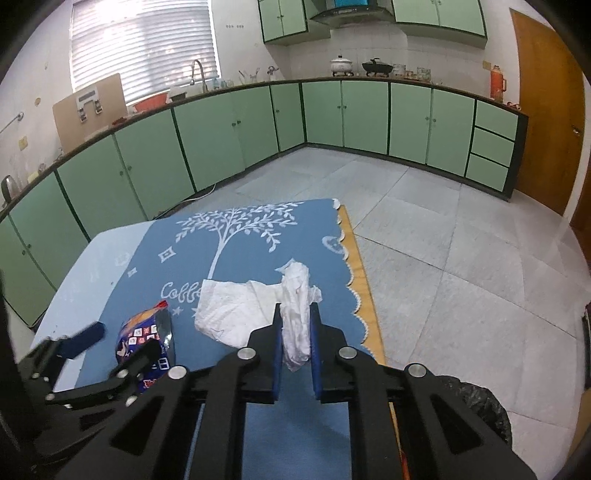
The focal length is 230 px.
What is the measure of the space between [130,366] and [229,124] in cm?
182.7

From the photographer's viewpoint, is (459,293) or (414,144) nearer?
(459,293)

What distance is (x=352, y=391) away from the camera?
6.4 cm

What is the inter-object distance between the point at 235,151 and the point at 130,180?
0.875 metres

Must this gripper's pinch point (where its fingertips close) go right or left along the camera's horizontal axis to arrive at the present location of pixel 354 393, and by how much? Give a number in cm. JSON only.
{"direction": "right", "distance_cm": 1.8}

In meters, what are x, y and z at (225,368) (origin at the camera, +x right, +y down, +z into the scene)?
(-0.024, 0.040, 0.068)

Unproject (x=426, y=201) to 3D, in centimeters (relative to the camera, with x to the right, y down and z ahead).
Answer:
(85.5, -32.4, 128.6)

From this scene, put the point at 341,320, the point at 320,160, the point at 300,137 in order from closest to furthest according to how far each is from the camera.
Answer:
1. the point at 341,320
2. the point at 320,160
3. the point at 300,137

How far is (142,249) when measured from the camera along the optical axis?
31.1 centimetres

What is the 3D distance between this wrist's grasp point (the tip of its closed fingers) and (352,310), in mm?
97

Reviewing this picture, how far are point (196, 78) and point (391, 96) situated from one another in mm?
1757

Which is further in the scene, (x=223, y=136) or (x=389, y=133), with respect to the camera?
(x=389, y=133)

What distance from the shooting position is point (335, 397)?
6.5 centimetres

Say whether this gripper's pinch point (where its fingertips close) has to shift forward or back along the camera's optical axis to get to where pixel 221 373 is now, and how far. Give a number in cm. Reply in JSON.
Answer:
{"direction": "back", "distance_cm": 6.4}

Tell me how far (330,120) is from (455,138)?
1215 mm

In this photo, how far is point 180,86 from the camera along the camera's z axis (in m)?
1.464

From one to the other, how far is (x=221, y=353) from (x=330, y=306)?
0.110m

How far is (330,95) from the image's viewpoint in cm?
178.5

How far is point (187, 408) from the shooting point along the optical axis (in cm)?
5.5

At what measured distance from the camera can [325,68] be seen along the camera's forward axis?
205.3 cm

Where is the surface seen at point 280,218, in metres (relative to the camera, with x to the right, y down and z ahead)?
(-0.022, -0.047, 0.324)

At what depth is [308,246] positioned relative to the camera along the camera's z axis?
0.897 ft

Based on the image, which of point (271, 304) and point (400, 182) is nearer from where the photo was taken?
point (271, 304)

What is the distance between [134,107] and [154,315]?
1.688m

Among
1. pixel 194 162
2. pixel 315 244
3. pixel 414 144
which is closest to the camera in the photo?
pixel 315 244

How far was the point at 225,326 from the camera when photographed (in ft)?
0.434

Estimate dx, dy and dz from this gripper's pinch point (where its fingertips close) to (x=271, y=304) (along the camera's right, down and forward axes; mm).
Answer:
(-16, -3, 10)
